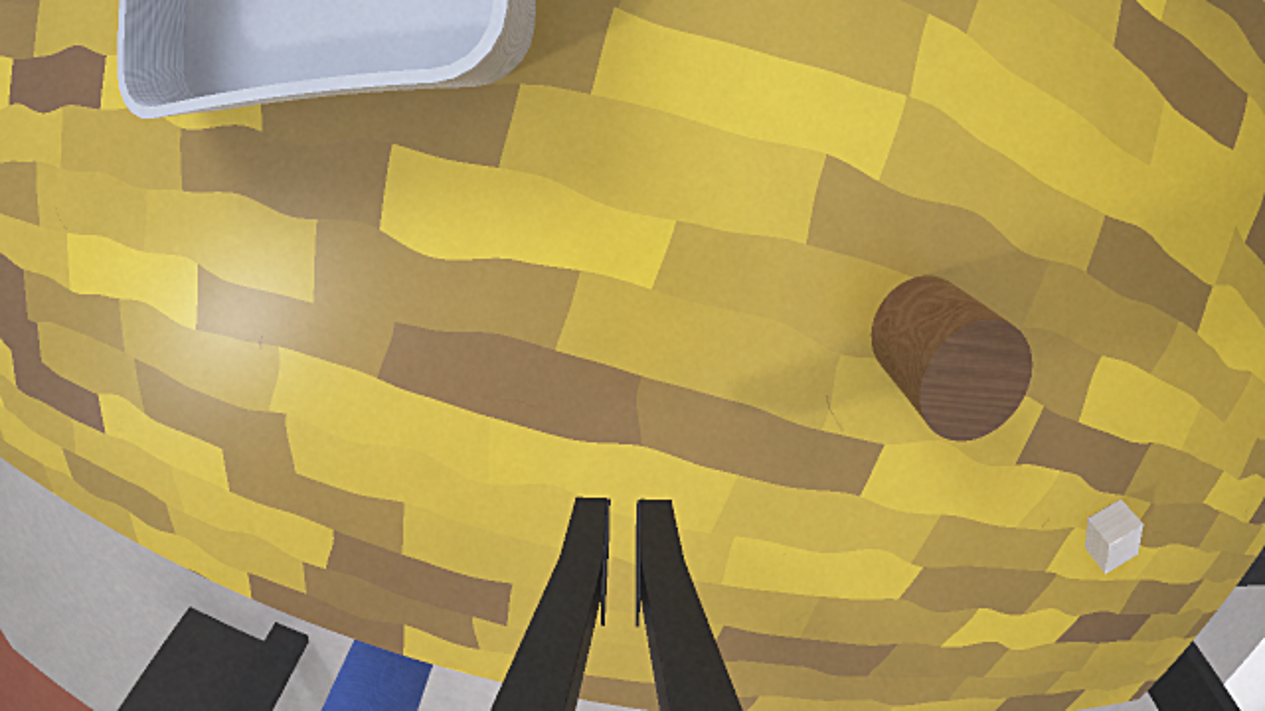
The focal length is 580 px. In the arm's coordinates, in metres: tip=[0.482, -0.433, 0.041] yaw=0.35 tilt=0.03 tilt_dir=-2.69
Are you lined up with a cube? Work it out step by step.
Cube: at (1113, 536)
Going straight down, the gripper lands at: (629, 433)
Error right in the picture ≈ 0.234 m
Error up in the picture ≈ -0.044 m
Picture right, in the arm's axes = (cos(yaw), sin(yaw)) = (cos(0.35), sin(0.35)) = (0.939, 0.343)
Picture up, in the arm's axes = (-sin(yaw), cos(yaw)) = (-0.343, 0.939)
Move = error right × picture right + error up × picture up = 0.234 × (0.939, 0.343) + (-0.044) × (-0.343, 0.939) = (0.235, 0.039) m
Goal = tip + move = (0.482, -0.433) + (0.235, 0.039) = (0.717, -0.394) m
Distance to move = √(0.235² + 0.039²) = 0.238 m
Lined up (within 0.02 m)? 0.238 ≥ 0.02, so no
